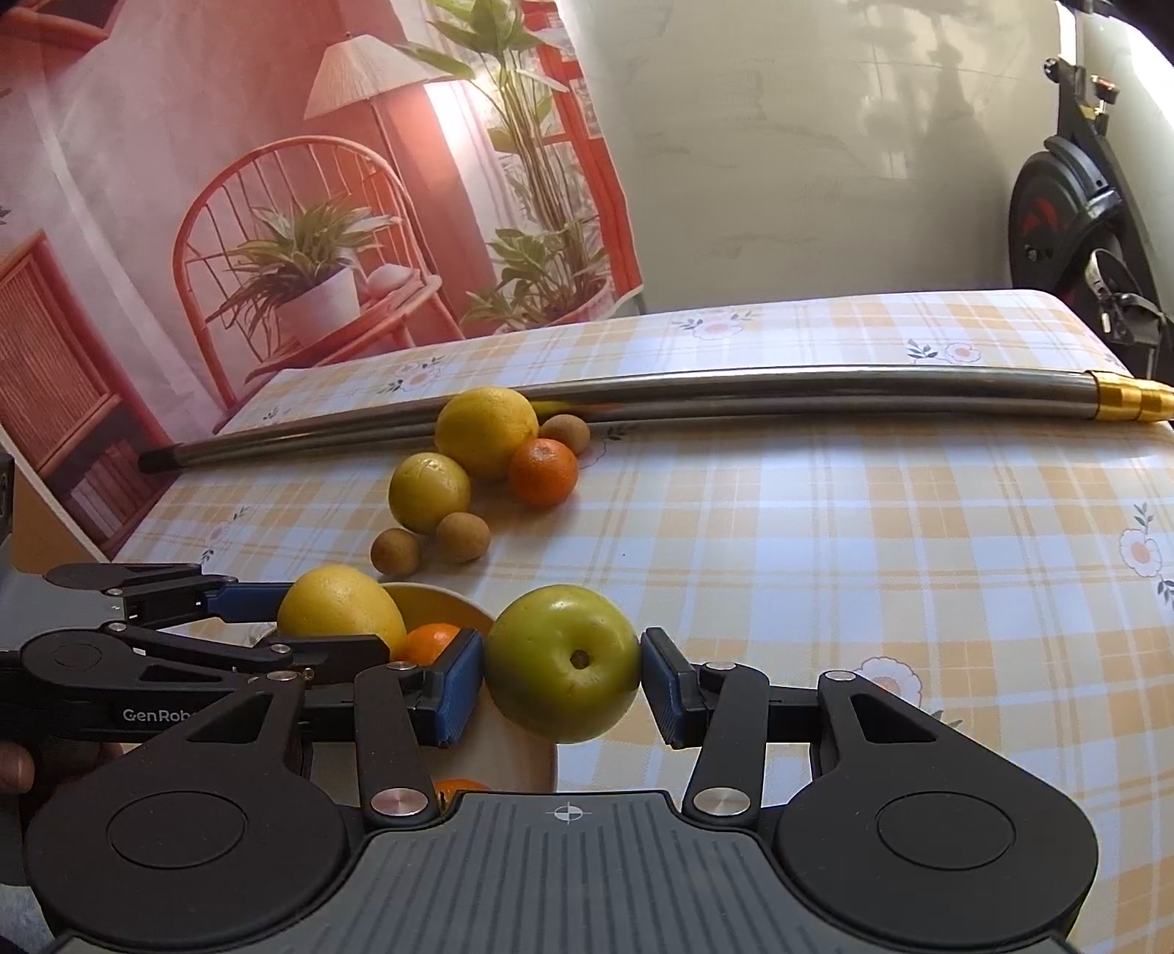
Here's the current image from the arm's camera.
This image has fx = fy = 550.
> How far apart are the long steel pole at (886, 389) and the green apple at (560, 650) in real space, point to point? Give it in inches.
9.5 in or so.
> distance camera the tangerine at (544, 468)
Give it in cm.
I'd say 28.5 cm.
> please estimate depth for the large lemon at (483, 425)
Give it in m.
About 0.299 m.
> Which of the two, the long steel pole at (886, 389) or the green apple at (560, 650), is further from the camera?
The long steel pole is the more distant one.
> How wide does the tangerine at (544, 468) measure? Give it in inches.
I'd estimate 1.5 in.
